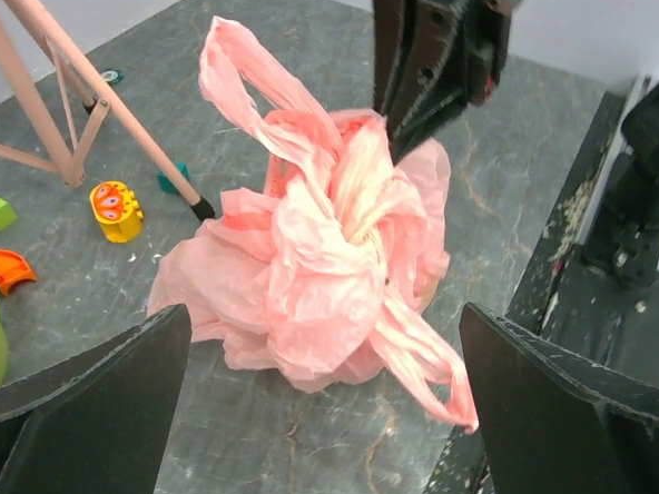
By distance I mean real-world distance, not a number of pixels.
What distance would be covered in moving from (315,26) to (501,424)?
79.7cm

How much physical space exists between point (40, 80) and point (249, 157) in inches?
14.07

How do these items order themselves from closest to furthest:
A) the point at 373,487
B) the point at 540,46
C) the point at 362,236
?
the point at 362,236
the point at 373,487
the point at 540,46

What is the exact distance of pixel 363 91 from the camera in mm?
682

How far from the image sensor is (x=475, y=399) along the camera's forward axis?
131 millimetres

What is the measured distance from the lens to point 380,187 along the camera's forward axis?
10.53 inches

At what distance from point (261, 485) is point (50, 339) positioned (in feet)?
0.78

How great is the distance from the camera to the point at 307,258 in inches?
9.19

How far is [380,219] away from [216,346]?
0.783 ft

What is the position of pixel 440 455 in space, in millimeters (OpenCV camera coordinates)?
(88, 166, 380)

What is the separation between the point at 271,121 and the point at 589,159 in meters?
0.50

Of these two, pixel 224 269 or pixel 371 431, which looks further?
pixel 371 431

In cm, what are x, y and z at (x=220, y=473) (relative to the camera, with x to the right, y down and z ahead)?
(-8.4, 17.5, 36.8)

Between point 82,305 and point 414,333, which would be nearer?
point 414,333

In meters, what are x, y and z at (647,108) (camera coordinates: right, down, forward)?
(0.296, -0.129, 0.446)

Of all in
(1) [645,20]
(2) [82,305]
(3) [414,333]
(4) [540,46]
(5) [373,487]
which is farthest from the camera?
(4) [540,46]

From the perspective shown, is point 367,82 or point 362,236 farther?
point 367,82

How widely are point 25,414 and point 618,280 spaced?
52.8 cm

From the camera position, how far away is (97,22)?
0.74 metres

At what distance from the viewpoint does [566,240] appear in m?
0.53

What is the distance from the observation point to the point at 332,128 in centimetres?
27.6

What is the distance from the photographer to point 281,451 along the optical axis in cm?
38.0

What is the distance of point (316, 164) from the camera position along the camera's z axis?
25.7 cm
